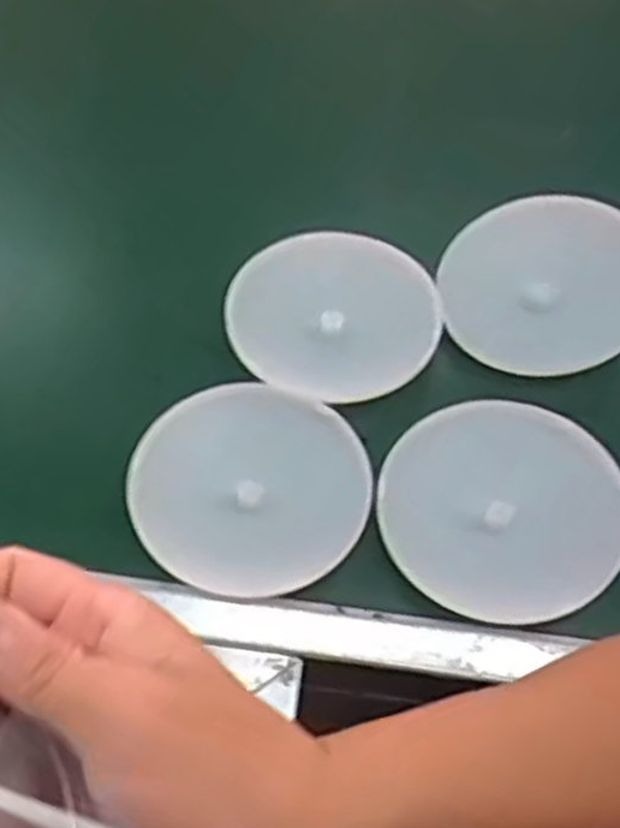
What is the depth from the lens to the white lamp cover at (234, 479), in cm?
43.3
